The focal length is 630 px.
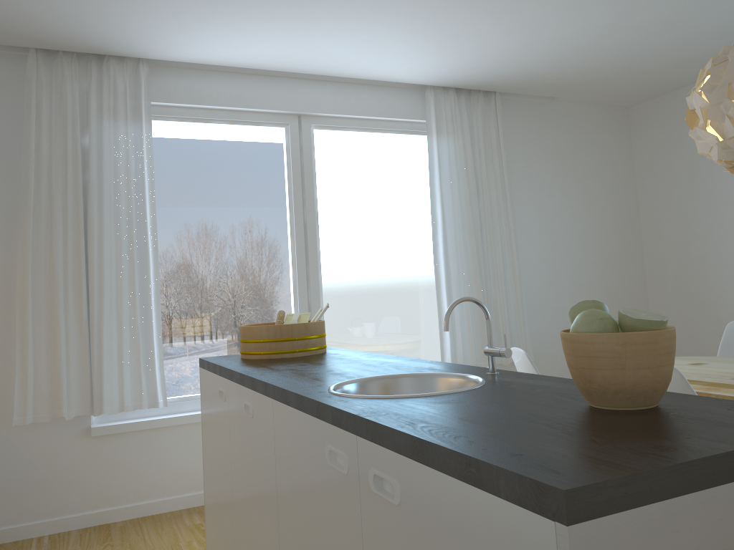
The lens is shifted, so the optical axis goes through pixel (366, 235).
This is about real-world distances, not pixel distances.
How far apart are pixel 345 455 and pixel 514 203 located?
395cm

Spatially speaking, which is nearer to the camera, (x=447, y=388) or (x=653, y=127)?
(x=447, y=388)

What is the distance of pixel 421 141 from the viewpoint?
483 centimetres

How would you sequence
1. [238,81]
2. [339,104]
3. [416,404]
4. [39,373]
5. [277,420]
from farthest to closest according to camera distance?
[339,104], [238,81], [39,373], [277,420], [416,404]

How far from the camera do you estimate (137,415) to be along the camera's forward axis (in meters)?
3.76

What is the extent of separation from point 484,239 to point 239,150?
1.90m

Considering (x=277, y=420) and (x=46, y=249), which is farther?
(x=46, y=249)

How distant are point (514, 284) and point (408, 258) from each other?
0.87 meters

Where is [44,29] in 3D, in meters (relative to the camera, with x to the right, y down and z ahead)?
(-1.71, -1.10, 3.38)

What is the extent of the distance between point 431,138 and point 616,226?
191cm

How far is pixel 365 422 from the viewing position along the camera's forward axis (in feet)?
4.00

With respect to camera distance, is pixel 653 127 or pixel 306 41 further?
pixel 653 127

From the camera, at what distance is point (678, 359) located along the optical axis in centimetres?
350

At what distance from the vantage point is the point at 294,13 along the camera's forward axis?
133 inches

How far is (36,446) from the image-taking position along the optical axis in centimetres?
347

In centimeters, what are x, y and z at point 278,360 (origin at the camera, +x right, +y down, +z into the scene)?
(-35, 50, 252)

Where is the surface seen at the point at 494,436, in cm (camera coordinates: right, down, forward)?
(20, 32, 100)

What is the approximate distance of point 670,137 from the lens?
5257mm

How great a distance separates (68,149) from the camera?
3.64 meters

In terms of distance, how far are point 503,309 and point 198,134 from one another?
2.51 m

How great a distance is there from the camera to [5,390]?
345 cm

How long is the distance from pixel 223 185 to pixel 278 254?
578 millimetres

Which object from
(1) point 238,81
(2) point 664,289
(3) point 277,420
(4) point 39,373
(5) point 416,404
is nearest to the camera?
(5) point 416,404
